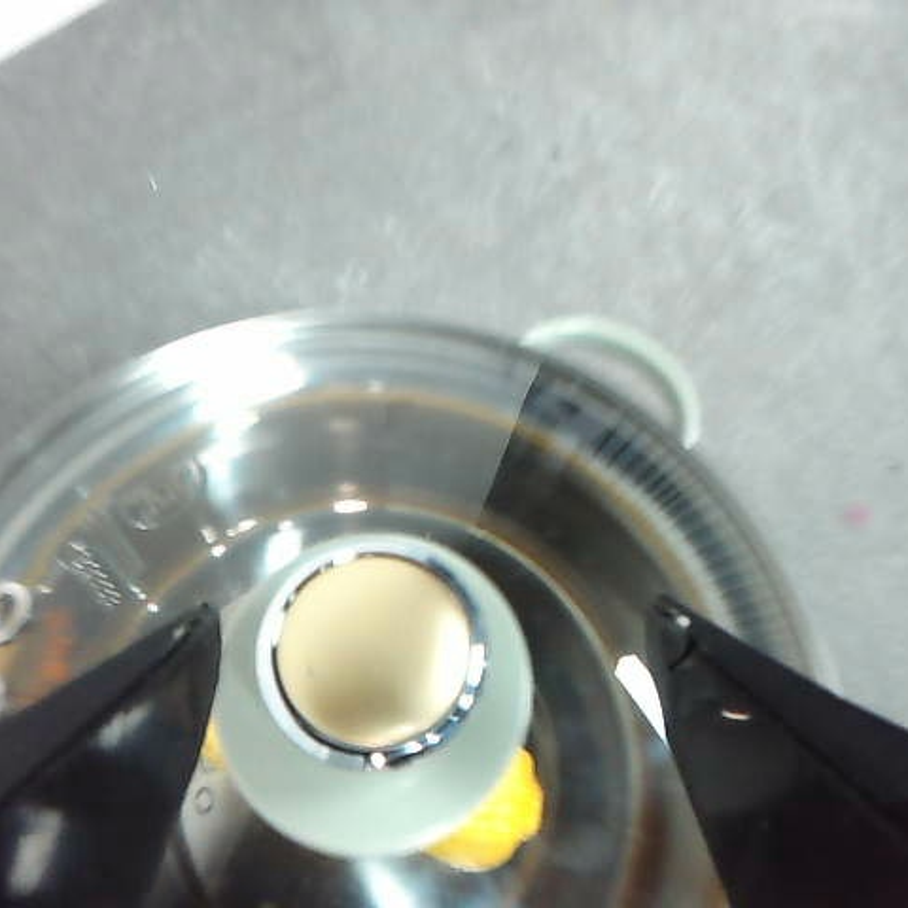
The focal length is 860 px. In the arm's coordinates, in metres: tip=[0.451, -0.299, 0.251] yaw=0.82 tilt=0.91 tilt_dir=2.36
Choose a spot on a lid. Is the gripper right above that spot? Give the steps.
Lid: pixel (375, 596)
Spot straight below the gripper: (427, 705)
Gap right in the image ≈ -0.010 m
Gap up in the image ≈ 0.022 m
Image right, in the arm's axes = (cos(yaw), sin(yaw)) = (cos(0.82), sin(0.82)) = (0.682, 0.731)
Image up, in the arm's axes = (-sin(yaw), cos(yaw)) = (-0.731, 0.682)
Move = gap right * image right + gap up * image up = -0.010 * (0.682, 0.731) + 0.022 * (-0.731, 0.682) = (-0.023, 0.008) m
New position = tip + move = (0.451, -0.299) + (-0.023, 0.008) = (0.428, -0.291) m
Distance to move = sqrt((-0.023)^2 + 0.008^2) = 0.024 m
Lined up (within 0.02 m)? 0.024 >= 0.02, so no
